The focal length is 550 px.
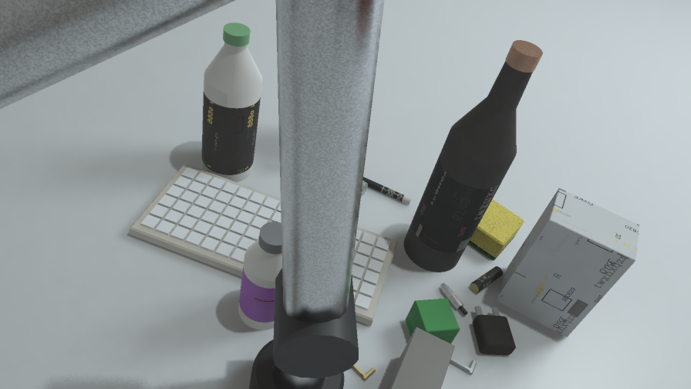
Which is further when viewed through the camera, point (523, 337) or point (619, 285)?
point (619, 285)

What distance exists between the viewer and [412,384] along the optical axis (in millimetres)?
517

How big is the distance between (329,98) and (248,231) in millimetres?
415

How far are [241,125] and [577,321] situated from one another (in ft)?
1.53

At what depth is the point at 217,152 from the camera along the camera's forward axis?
0.71 meters

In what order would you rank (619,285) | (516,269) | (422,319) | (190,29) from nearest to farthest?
(422,319) → (516,269) → (619,285) → (190,29)

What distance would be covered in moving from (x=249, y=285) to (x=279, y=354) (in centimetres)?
13.2

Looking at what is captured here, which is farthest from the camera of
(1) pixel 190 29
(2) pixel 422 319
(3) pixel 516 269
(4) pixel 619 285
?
(1) pixel 190 29

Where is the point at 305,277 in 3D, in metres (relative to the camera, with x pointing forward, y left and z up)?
(0.387, 0.028, -0.058)

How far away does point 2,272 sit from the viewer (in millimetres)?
584

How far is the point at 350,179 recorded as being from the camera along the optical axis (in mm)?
327

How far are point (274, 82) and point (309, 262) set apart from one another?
615 mm

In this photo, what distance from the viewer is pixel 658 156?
3.319ft

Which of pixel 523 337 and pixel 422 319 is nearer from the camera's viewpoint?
pixel 422 319

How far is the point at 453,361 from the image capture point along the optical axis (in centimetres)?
61.1

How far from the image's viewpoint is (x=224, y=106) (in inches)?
25.82

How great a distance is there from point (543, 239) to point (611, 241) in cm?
6.8

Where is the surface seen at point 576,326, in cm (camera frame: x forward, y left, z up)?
(68.8, -28.7, -16.5)

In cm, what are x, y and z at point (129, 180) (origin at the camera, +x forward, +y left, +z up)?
(71.2, 27.9, 1.8)

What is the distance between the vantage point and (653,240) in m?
0.84

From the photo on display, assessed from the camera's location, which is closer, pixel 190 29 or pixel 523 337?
pixel 523 337

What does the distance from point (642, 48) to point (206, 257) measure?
3.992ft

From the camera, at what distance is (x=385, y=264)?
679mm
